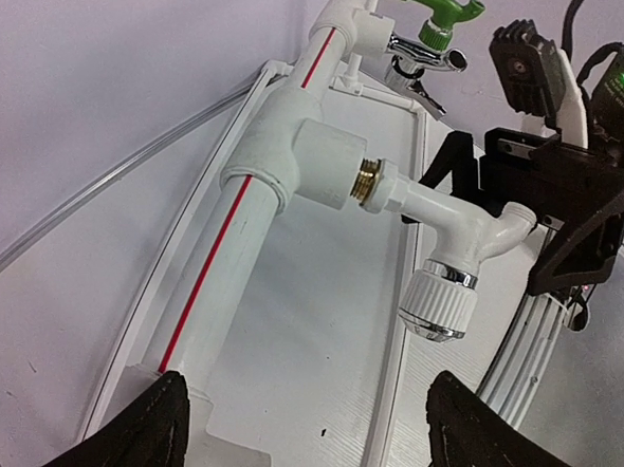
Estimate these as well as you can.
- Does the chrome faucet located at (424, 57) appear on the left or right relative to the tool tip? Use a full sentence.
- With respect to the fingers, the chrome faucet located at (424, 57) is located on the right.
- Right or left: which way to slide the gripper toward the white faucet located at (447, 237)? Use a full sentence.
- To grasp the white faucet located at (447, 237), the jaws have to slide right.
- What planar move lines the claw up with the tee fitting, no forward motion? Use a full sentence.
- Aiming the tool tip at the tee fitting without moving forward requires 0.6 cm to the left and 3.9 cm up.
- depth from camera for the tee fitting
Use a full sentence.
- The tee fitting appears at a camera distance of 16.2 cm.
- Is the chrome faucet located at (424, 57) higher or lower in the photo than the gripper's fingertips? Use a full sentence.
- The chrome faucet located at (424, 57) is higher in the photo.
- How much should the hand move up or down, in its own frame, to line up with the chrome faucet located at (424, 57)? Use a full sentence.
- In the wrist view, the vertical jog that puts the tool tip in line with the chrome faucet located at (424, 57) is 8.2 cm up.
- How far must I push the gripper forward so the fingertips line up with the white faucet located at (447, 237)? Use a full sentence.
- In the gripper's forward direction, the gap from the tips to the white faucet located at (447, 237) measures 8.9 cm.
